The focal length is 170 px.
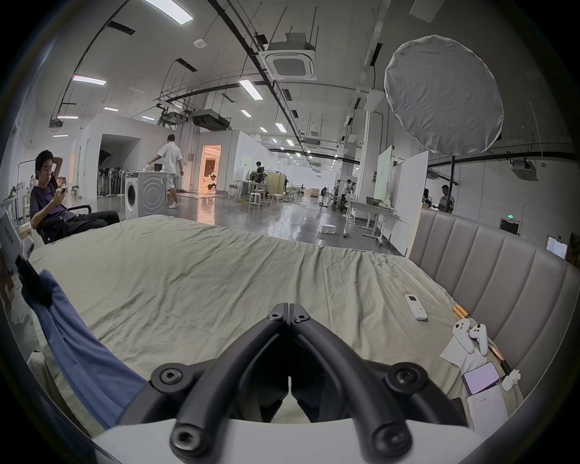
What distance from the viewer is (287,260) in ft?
2.439

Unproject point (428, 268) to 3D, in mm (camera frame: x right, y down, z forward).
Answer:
(745, 195, 717)

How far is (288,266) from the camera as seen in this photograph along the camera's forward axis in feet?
2.224

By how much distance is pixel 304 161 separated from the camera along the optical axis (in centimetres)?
703.2

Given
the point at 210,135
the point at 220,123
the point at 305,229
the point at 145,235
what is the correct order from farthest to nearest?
the point at 210,135 > the point at 220,123 > the point at 305,229 > the point at 145,235

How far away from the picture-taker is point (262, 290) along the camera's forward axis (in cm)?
50.3

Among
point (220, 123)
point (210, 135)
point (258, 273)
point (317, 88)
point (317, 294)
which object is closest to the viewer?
point (317, 294)

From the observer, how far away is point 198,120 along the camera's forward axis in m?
5.349

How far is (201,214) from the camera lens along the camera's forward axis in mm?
3696

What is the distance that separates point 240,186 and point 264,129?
133.00 inches

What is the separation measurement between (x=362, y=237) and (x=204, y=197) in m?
5.623

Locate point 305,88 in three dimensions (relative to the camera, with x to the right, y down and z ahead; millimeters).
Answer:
(581, -5611, 5149)

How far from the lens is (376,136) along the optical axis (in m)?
4.983

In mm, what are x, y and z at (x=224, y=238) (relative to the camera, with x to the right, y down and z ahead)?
(-355, 32, 883)

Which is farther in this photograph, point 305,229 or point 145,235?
point 305,229

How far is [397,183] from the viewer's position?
3162 mm

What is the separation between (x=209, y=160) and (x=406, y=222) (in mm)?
7887

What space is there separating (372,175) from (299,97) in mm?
4428

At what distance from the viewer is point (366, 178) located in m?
5.334

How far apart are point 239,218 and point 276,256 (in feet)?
10.432

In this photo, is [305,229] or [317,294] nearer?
[317,294]

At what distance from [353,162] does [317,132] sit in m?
2.308
